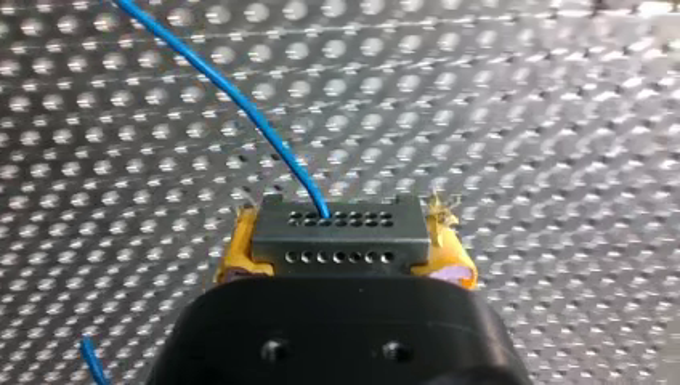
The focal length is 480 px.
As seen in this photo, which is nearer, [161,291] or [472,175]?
[472,175]

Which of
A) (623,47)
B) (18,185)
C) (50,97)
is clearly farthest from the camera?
(18,185)

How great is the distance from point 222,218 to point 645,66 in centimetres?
27.2

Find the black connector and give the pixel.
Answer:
[337, 218]

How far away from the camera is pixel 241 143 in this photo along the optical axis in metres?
0.302

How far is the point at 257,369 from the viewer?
7.3 cm

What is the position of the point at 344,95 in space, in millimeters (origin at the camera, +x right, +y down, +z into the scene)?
(1, -66, 290)

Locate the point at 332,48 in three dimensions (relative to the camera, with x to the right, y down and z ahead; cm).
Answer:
(-0.5, -9.1, 27.9)

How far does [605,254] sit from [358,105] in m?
0.195

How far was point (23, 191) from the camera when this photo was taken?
0.320 meters

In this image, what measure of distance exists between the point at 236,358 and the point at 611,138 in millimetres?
290

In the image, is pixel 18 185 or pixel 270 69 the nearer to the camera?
pixel 270 69

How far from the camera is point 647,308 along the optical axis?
1.125 feet

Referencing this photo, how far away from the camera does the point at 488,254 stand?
1.082 ft

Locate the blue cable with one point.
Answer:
[233, 95]

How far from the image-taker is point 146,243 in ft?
1.029

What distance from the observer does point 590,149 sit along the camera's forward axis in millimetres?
297

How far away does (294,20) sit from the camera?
274mm

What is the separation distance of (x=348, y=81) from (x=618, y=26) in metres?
0.152
